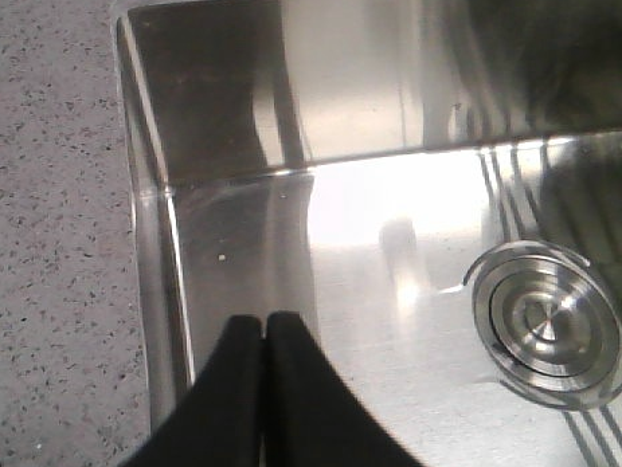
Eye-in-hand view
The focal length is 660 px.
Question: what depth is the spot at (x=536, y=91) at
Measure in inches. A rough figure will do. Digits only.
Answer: 22

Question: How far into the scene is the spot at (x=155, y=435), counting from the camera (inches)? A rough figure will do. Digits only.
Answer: 3

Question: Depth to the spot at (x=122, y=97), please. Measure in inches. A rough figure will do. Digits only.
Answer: 13

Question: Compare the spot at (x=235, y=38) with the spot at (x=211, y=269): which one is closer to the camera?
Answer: spot at (x=235, y=38)

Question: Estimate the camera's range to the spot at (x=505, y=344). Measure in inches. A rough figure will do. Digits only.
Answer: 20

